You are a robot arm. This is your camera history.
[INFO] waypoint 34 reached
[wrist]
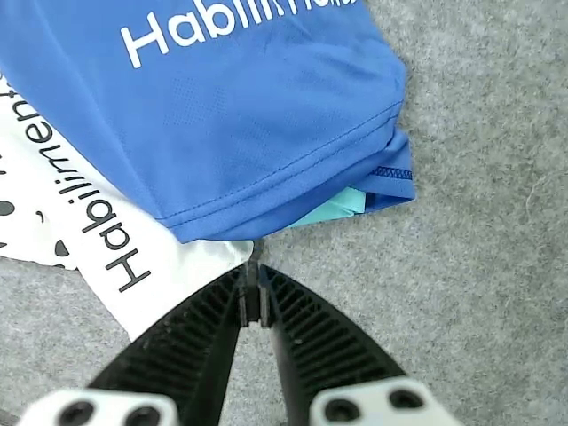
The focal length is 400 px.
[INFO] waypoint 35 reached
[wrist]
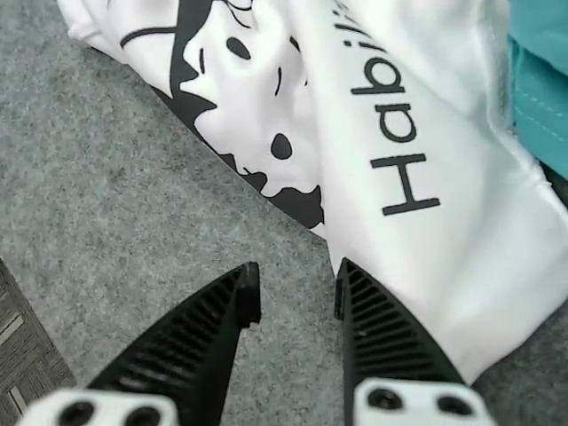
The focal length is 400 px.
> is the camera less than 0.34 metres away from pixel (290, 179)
yes
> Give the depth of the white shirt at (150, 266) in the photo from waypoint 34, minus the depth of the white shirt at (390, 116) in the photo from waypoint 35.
0.105 metres
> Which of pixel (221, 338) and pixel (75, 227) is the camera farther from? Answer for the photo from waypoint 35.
pixel (75, 227)
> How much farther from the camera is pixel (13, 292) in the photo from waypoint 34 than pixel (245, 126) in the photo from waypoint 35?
0.134 metres
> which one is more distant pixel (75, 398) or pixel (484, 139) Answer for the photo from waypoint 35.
pixel (484, 139)
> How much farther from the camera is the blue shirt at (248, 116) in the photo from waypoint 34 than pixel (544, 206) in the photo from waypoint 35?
0.059 metres
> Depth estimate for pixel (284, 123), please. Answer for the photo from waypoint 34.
0.189 metres
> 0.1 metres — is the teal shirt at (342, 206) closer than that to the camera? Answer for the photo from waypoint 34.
no
